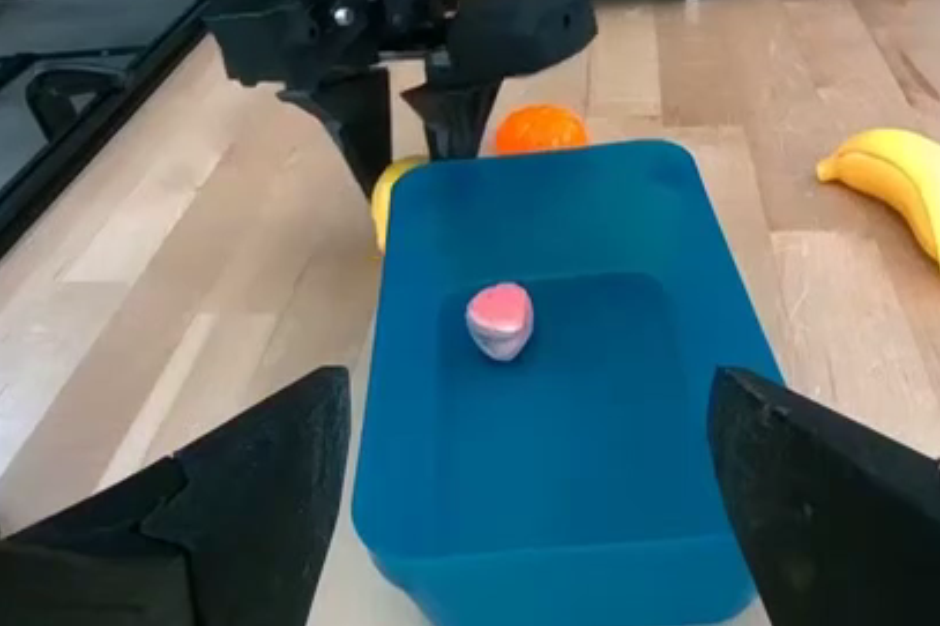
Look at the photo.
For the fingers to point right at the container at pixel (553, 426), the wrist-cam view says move down.
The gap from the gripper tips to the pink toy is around 7.9 inches.
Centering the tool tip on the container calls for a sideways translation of 0.9 inches to the right.
